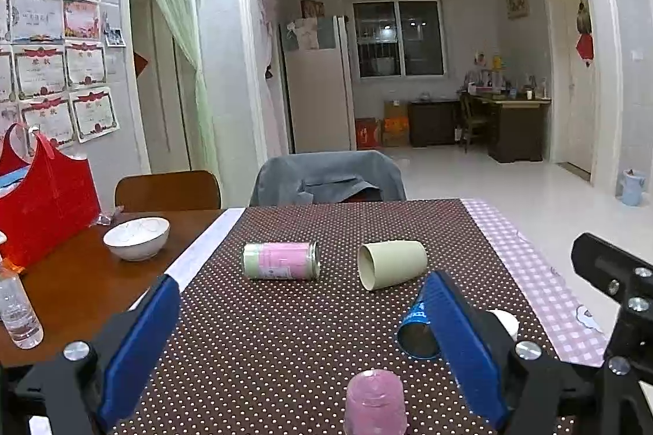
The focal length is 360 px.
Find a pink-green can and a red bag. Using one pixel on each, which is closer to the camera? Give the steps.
Pink-green can: pixel (279, 259), depth ≈ 61.1 cm
Red bag: pixel (35, 203), depth ≈ 77.6 cm
Comparison: 61.1 < 77.6
Closer to the camera: pink-green can
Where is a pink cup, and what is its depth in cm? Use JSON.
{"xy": [375, 409], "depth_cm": 27.7}
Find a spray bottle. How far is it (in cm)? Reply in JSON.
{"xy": [9, 296], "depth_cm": 42.4}
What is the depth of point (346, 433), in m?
0.30
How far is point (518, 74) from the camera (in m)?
3.96
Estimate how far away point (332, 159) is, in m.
1.23
